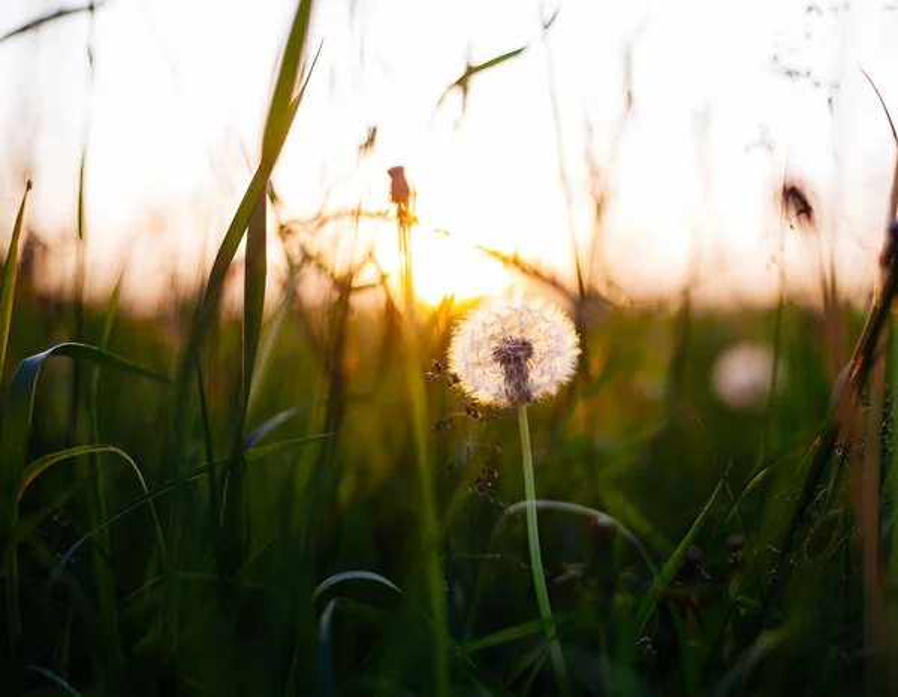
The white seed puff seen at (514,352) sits 0.530 m from the camera.
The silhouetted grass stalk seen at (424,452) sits 0.390 m from the camera.
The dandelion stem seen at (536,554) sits 0.427 m from the camera.
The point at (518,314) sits 0.553 m from the camera.
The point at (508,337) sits 0.541 m from the camera.
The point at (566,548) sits 0.556 m from the camera.
